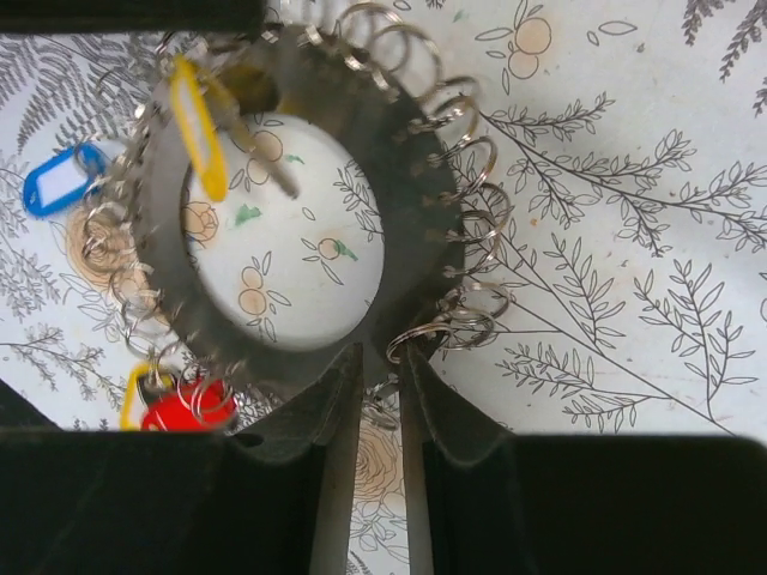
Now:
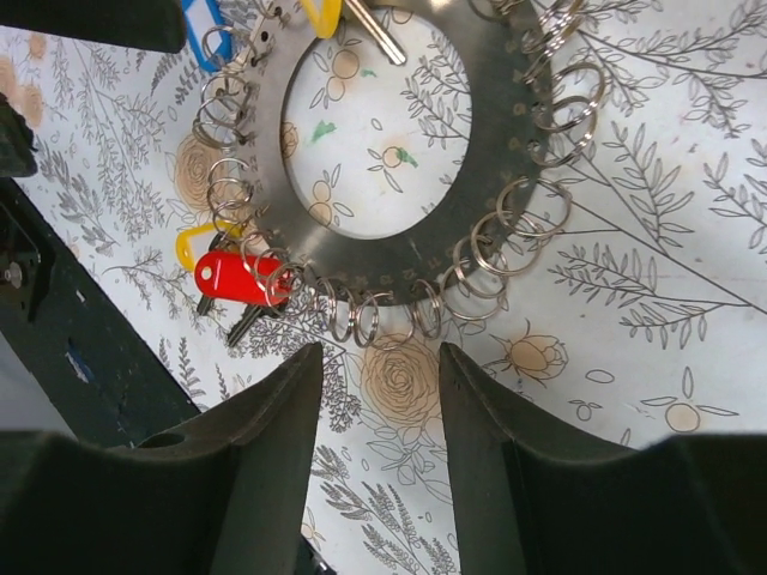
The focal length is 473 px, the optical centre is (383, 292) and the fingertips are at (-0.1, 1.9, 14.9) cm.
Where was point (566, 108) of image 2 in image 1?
[507, 216]
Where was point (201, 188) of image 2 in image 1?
[104, 265]
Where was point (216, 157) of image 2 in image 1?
[117, 233]
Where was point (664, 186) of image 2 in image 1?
[599, 295]
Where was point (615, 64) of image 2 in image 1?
[553, 178]
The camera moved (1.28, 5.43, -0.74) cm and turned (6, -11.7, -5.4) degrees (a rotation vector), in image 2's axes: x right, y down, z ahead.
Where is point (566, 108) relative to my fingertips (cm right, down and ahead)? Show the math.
Same point in image 1: (507, 216)
Lens distortion: small
Corrected for the turn = (507, 216) rotated by (-6, 11.7, 5.4) degrees = (621, 280)
Disparity in y = 280 - 108 = 172 px
Pixels from centre = 280 - 292 = -12 px
Depth = (focal length * move down - pixels from centre * move ahead) / disparity = (473 * 5.43 - (-12) * (-0.74)) / 172 = (2568.39 - 8.88) / 172 = 2559.51 / 172 = 14.9 cm
Right of the camera = (x - centre x) * depth / focal length = (566 - 383) * 14.9 / 473 = 5.8 cm
Down from the camera = (y - centre y) * depth / focal length = (108 - 292) * 14.9 / 473 = -5.8 cm
Offset = (right, down, depth) - fingertips = (5.8, -5.8, 14.9) - (-0.1, 1.9, 14.9) = (5.9, -7.7, 0.0) cm
Is that point where the fingertips would close? no
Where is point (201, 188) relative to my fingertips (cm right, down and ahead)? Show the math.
Same point in image 1: (104, 265)
Lens distortion: small
Corrected for the turn = (104, 265) rotated by (-6, 11.7, 5.4) degrees = (223, 295)
Disparity in y = 295 - 188 = 107 px
Pixels from centre = 295 - 292 = 3 px
Depth = (focal length * move down - pixels from centre * move ahead) / disparity = (473 * 5.43 - 3 * (-0.74)) / 107 = (2568.39 - (-2.22)) / 107 = 2570.61 / 107 = 24.0 cm
Right of the camera = (x - centre x) * depth / focal length = (201 - 383) * 24.0 / 473 = -9.2 cm
Down from the camera = (y - centre y) * depth / focal length = (188 - 292) * 24.0 / 473 = -5.3 cm
Offset = (right, down, depth) - fingertips = (-9.2, -5.3, 24.0) - (-0.1, 1.9, 14.9) = (-9.1, -7.2, 9.1) cm
Is that point where the fingertips would close? no
